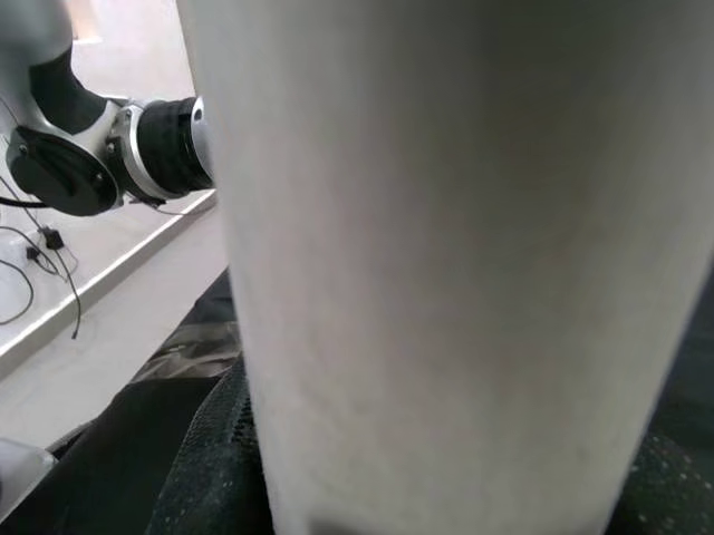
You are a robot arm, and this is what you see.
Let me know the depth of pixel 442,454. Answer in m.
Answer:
Around 0.057 m.
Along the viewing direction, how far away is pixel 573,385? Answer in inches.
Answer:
Around 2.1 in.
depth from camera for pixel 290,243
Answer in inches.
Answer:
Around 2.1 in.
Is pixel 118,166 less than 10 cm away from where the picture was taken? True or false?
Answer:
False.
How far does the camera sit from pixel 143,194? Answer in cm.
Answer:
Around 31.6 cm.
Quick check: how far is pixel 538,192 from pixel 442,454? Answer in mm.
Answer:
Around 35 mm.
